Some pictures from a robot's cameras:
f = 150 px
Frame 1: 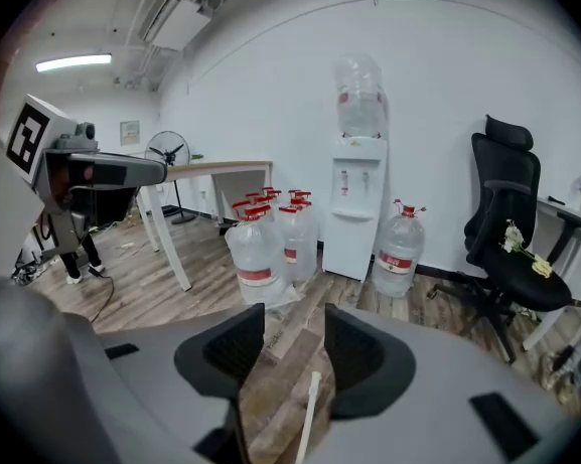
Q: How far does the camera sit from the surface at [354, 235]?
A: About 80.9 centimeters from the camera.
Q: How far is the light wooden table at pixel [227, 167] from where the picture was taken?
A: Approximately 92.5 centimeters.
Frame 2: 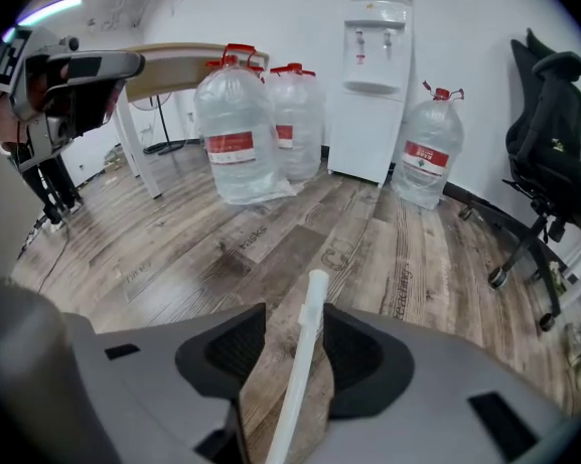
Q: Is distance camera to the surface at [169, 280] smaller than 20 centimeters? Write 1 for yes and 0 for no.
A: 0
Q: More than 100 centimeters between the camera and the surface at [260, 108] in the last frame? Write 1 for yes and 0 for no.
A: 0
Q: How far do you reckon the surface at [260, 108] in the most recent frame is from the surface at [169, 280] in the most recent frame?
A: roughly 54.8 centimeters
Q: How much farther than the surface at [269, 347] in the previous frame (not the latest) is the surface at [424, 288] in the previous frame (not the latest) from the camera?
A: 20.9 centimeters, approximately.
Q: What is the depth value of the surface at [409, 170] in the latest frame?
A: It's roughly 52.4 centimeters from the lens.
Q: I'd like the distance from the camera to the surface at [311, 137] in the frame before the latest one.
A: I'd estimate 98.1 centimeters.
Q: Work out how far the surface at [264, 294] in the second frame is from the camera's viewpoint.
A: Roughly 29.5 centimeters from the viewpoint.
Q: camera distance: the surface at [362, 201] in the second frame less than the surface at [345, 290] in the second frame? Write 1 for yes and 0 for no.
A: 0
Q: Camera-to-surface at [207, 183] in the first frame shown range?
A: It's 189.6 centimeters away.
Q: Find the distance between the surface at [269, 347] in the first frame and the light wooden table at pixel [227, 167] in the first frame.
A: approx 103.9 centimeters
